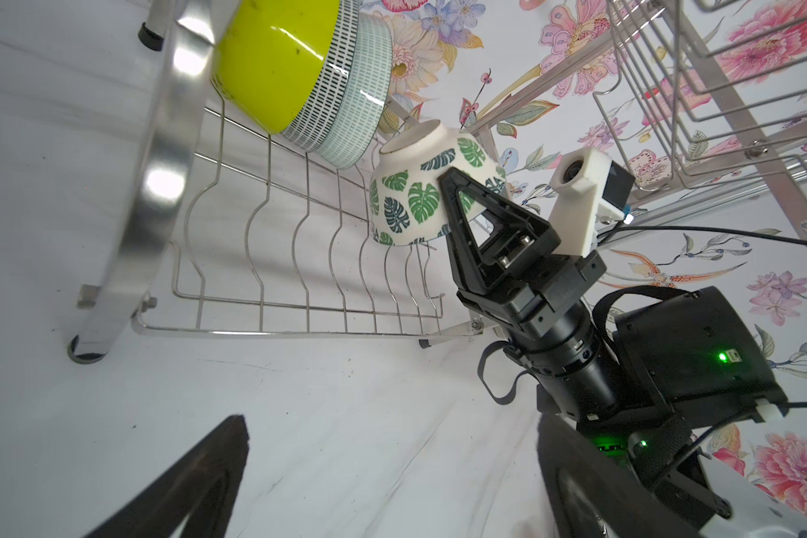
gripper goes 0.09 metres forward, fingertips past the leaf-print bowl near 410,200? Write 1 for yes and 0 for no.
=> 0
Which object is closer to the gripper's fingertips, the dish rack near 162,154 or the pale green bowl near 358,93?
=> The dish rack.
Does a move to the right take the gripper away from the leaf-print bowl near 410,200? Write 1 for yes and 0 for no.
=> 0
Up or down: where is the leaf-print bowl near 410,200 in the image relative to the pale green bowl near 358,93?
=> Down.
